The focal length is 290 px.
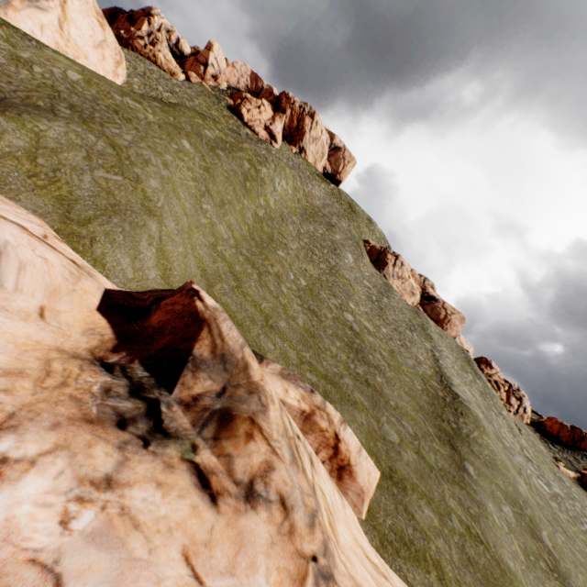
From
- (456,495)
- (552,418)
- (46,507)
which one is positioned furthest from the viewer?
(552,418)

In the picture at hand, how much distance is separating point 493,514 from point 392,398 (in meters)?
7.74

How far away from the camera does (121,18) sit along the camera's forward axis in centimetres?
6238

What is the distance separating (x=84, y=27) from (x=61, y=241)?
22.6 metres

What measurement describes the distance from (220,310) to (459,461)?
18591mm

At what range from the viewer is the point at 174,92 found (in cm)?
4716

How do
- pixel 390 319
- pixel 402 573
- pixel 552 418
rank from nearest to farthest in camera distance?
pixel 402 573 < pixel 390 319 < pixel 552 418

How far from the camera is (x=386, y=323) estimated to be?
35219 mm

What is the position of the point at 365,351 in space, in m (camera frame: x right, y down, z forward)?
(6.05, 4.90, 24.67)

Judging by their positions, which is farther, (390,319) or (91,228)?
(390,319)

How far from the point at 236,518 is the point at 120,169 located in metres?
14.3

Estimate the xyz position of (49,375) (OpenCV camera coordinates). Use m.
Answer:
(-4.76, 1.61, 5.74)

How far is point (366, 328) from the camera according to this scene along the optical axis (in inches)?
1148

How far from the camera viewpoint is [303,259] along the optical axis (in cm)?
3188

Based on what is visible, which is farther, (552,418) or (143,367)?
(552,418)

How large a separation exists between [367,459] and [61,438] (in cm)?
1020

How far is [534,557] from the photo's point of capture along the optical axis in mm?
15633

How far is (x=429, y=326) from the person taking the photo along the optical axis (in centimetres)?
4684

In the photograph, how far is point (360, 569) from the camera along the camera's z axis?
6.47 metres

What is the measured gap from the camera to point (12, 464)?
152 inches

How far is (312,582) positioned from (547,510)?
28655 mm

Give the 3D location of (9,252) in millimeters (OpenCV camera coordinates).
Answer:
(-6245, -898, 6457)

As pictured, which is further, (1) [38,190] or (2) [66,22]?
(2) [66,22]
